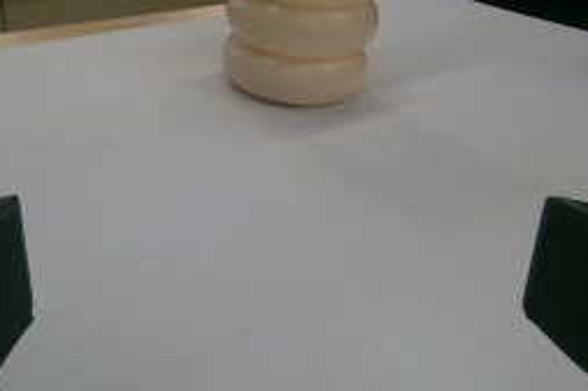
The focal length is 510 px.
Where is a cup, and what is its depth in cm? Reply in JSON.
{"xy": [307, 17], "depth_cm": 30.3}
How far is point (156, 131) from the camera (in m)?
0.30
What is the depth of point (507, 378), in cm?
16.9
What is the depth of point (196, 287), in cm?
19.6
